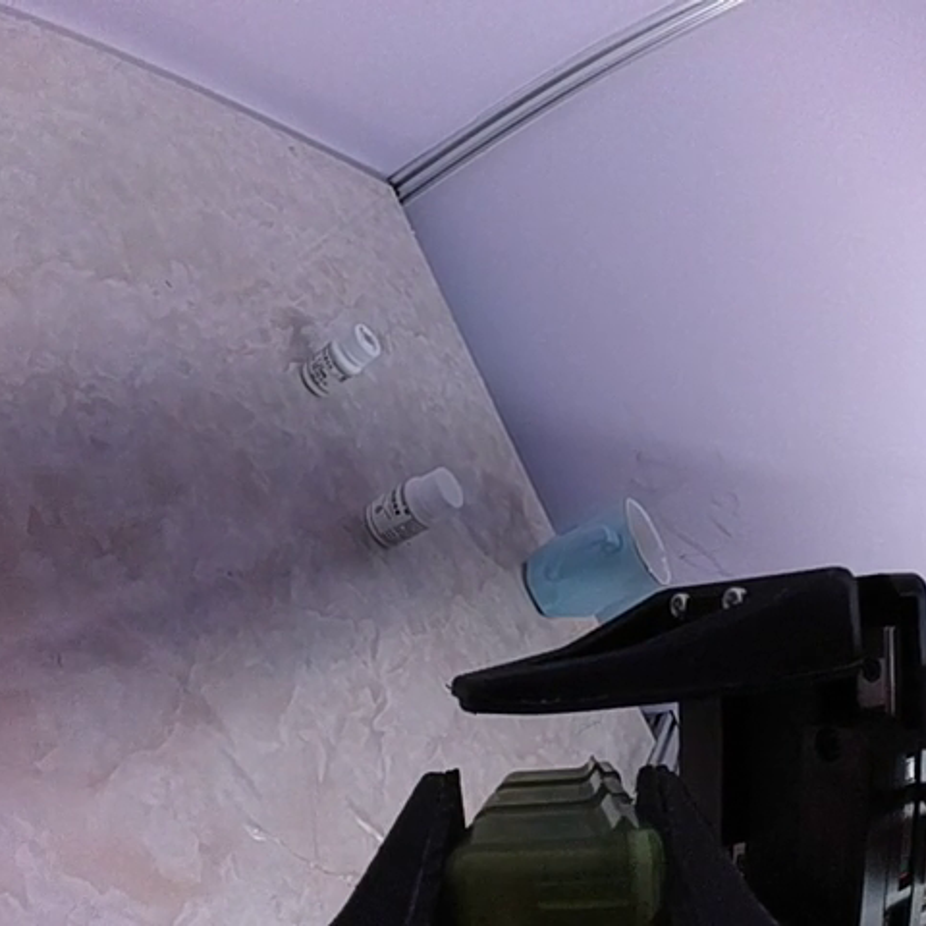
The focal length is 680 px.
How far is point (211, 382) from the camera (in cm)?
35.6
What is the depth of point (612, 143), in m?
0.741
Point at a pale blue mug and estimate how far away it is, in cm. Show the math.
Pixel: (597, 570)
Edge pixels: (536, 602), (659, 538)
Span in the image = sqrt((659 - 536)^2 + (602 - 538)^2) = 139 px
Physical span: about 12.3 cm
Distance from the camera = focal length * physical span / span in the image = 680 * 12.3 / 139 = 60.2 cm
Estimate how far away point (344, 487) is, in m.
0.429
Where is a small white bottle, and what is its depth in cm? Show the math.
Pixel: (425, 500)
Edge pixels: (371, 531), (457, 480)
Span in the image = sqrt((457 - 371)^2 + (531 - 480)^2) = 100 px
Physical span: about 6.6 cm
Distance from the camera = focal length * physical span / span in the image = 680 * 6.6 / 100 = 44.9 cm
